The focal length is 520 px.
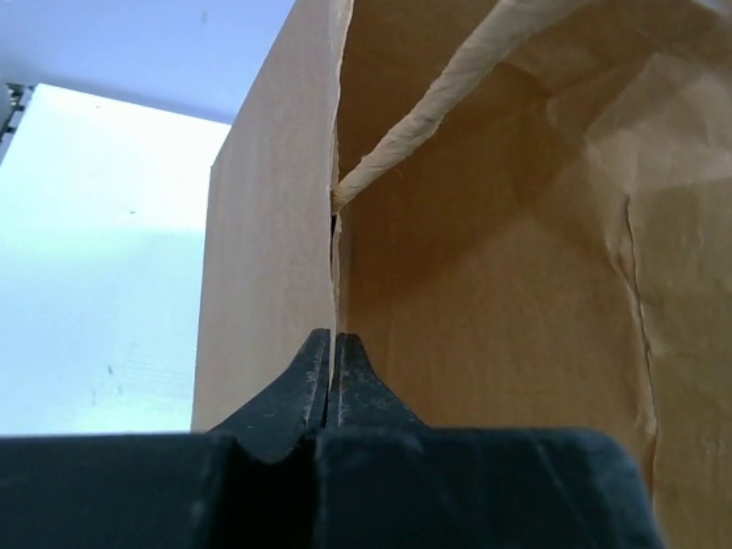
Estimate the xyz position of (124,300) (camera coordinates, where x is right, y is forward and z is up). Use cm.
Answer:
(-22.1, 46.6, -2.4)

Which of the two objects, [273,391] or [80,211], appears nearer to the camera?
[273,391]

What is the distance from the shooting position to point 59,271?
46.1 cm

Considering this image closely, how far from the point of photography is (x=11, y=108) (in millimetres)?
534

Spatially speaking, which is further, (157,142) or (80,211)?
(157,142)

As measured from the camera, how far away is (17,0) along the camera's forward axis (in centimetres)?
45.8

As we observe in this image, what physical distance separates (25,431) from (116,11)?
0.372m

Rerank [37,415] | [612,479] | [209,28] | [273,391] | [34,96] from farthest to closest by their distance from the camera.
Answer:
[34,96], [209,28], [37,415], [273,391], [612,479]

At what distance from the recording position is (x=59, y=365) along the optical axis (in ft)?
1.407

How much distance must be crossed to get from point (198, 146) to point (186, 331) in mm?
210

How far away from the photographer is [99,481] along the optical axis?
0.104 feet

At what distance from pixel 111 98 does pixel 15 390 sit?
12.72 inches

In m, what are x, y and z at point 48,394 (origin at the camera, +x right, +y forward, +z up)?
(-0.264, 0.417, -0.100)

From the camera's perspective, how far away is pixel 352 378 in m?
0.103

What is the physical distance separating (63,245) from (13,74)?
212mm

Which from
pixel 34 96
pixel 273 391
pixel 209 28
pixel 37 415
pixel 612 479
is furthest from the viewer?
pixel 34 96

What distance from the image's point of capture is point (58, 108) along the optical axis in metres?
0.530

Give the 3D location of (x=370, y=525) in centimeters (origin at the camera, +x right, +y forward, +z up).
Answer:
(0.0, 3.0, -1.5)

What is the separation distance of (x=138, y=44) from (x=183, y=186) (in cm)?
14.0

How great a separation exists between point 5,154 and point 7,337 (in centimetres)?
19.4

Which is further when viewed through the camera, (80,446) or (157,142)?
(157,142)

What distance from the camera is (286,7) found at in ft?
1.476

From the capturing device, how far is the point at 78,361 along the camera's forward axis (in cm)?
43.4
